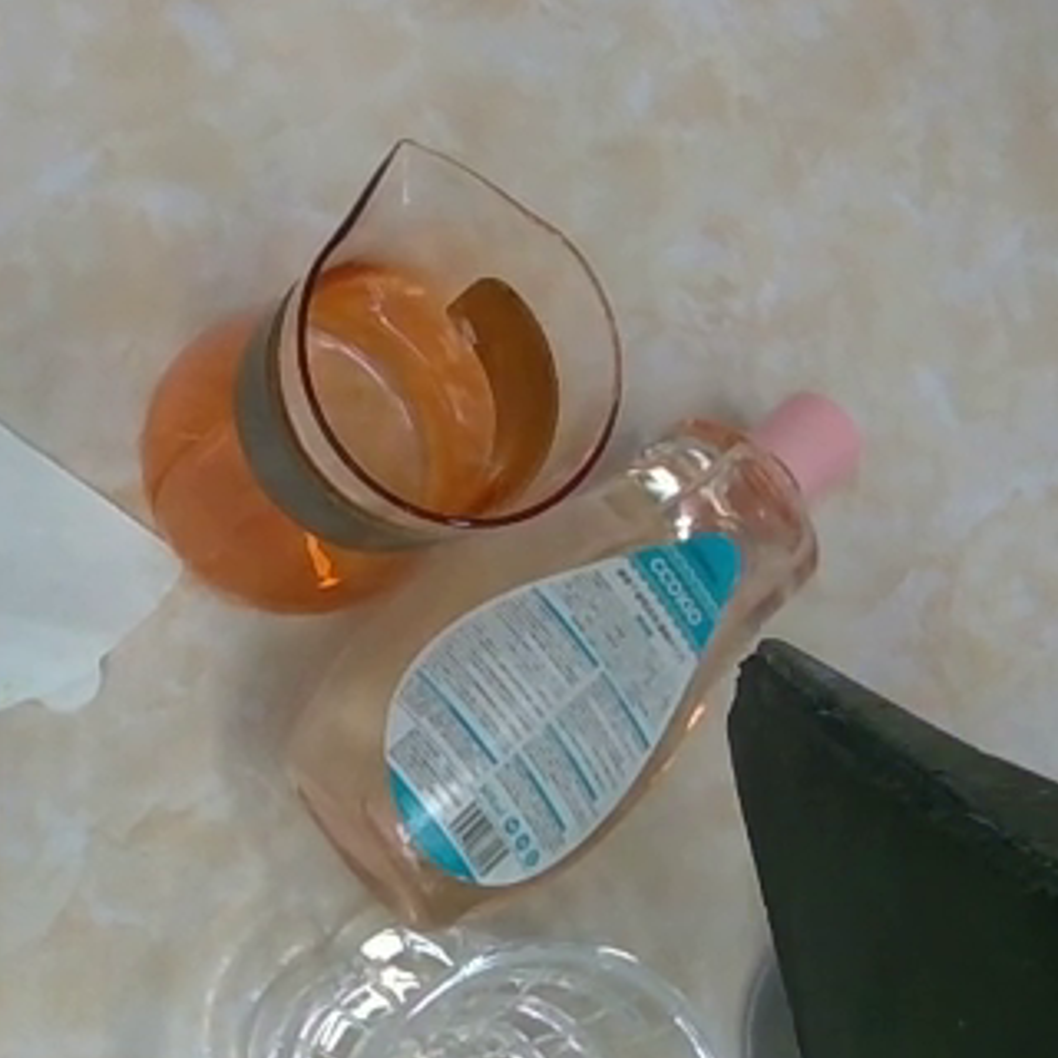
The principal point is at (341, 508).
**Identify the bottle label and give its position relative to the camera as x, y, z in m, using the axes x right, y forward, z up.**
(0.051, 0.339, -0.054)

